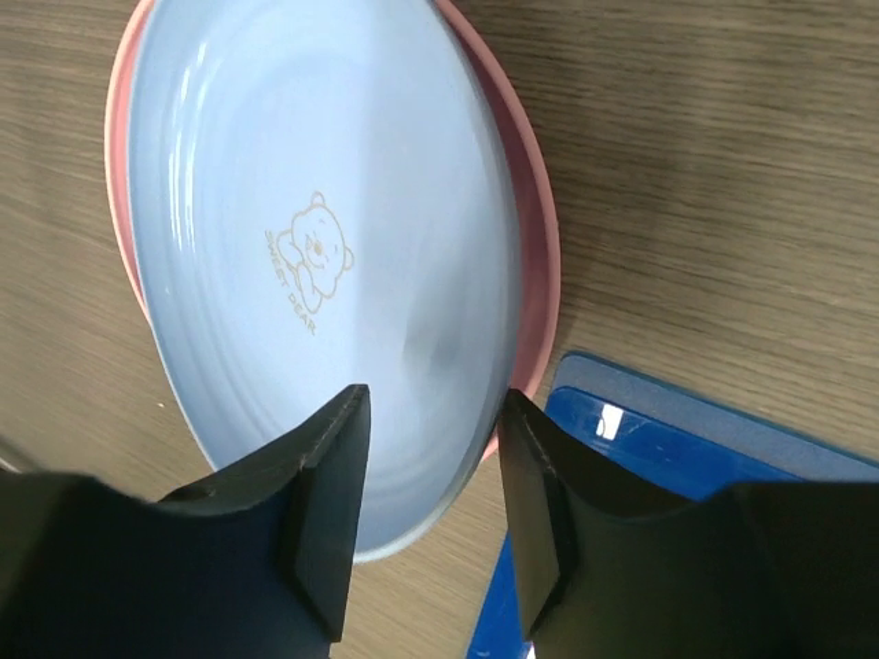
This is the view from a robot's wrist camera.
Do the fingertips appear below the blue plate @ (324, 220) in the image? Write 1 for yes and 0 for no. 1.
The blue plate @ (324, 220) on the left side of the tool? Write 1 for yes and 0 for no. 1
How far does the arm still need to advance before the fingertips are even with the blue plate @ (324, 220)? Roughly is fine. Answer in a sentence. Depth-wise, along the approach, the blue plate @ (324, 220) lies in front of the fingers by 6 cm.
